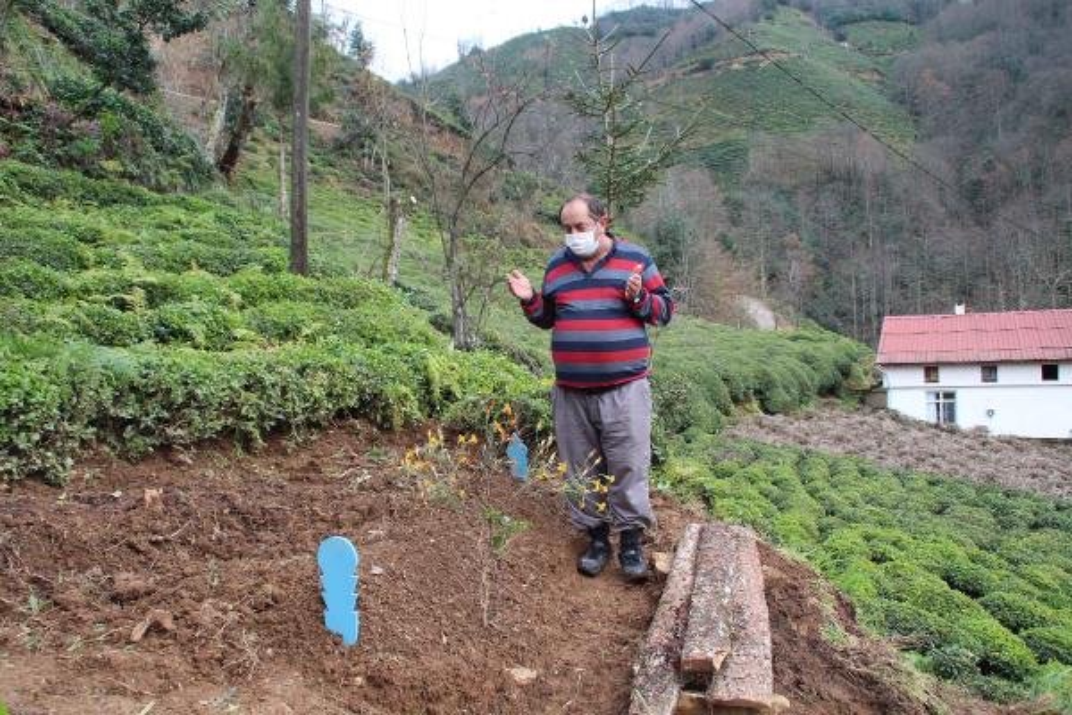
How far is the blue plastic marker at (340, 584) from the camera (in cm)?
261.7
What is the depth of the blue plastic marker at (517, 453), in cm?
464.6
